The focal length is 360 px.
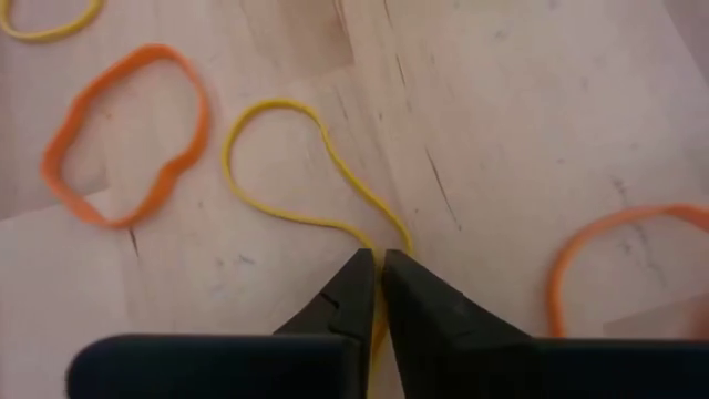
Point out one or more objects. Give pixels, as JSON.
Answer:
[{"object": "wooden table among orange bands", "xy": [122, 132]}, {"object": "yellow rubber band", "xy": [290, 166]}]

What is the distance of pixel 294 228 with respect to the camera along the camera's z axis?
0.365 feet

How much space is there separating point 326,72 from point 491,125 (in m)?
0.057

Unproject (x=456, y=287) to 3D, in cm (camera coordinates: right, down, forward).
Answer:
(3.1, 2.6, 10.6)

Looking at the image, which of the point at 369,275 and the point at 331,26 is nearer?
the point at 369,275

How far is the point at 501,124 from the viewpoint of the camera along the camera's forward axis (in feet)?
0.378

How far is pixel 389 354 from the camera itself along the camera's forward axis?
10.3 centimetres

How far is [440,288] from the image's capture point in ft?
0.256

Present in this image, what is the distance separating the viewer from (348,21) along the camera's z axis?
12.5 cm

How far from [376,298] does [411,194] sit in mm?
33

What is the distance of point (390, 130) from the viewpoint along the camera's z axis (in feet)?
0.381

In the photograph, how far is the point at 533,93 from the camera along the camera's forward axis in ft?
0.384

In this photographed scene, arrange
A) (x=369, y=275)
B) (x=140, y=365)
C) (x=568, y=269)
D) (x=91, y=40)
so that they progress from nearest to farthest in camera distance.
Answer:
(x=140, y=365) < (x=369, y=275) < (x=568, y=269) < (x=91, y=40)

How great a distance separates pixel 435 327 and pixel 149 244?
0.092m

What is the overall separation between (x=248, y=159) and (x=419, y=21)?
7.5 cm

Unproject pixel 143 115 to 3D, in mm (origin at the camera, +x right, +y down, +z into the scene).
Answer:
(-70, -29, 120)

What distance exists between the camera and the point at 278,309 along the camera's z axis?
4.19 inches

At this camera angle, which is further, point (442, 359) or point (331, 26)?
point (331, 26)
